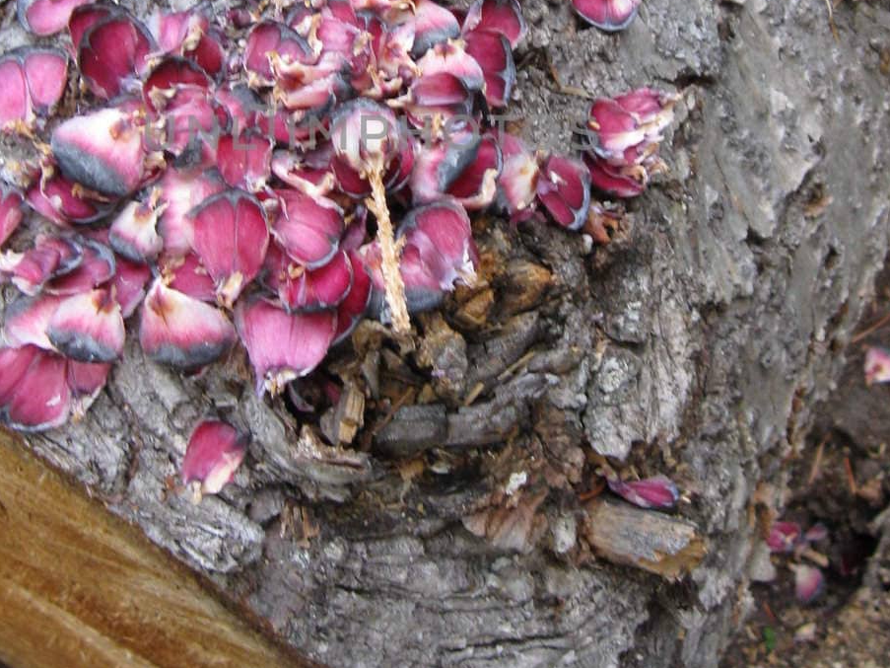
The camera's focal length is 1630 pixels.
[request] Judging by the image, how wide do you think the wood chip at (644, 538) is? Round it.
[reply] approximately 2 centimetres
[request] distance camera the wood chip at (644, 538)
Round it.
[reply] approximately 54 centimetres
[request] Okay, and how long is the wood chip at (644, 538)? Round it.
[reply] approximately 4 centimetres
